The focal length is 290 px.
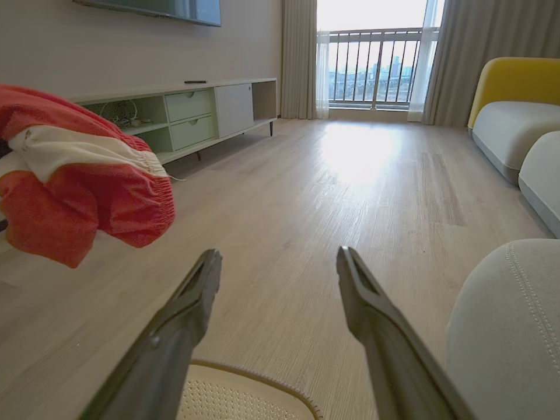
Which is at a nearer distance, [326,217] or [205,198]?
[326,217]

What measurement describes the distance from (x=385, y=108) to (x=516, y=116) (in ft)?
6.330

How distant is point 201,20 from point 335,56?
1.952 metres

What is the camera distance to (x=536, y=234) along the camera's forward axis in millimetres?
1106

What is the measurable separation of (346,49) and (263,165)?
2292 millimetres

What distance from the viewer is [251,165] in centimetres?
194.7

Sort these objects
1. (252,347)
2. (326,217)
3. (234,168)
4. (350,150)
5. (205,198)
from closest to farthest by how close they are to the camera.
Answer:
(252,347)
(326,217)
(205,198)
(234,168)
(350,150)

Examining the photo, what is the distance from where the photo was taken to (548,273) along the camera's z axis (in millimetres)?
368

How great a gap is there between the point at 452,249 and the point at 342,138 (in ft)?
5.792

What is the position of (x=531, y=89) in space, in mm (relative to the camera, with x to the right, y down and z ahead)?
(1899, -912, 2151)

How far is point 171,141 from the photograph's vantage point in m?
1.538

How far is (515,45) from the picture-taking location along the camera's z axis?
2.720 m

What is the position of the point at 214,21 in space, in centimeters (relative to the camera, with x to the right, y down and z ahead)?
(-47.5, -136.4, 207.2)

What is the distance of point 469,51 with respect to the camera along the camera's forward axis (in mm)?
2865

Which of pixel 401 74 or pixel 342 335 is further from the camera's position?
pixel 401 74

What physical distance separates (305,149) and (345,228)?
1.259 metres

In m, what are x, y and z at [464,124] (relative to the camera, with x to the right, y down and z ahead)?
(1.974, -0.913, 3.094)

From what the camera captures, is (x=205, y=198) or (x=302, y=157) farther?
(x=302, y=157)

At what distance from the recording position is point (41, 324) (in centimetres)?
75.0

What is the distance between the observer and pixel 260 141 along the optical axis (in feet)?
8.327

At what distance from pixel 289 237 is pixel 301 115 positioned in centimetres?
278.9

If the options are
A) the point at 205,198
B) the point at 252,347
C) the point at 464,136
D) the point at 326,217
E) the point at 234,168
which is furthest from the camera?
the point at 464,136

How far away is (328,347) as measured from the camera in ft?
2.212
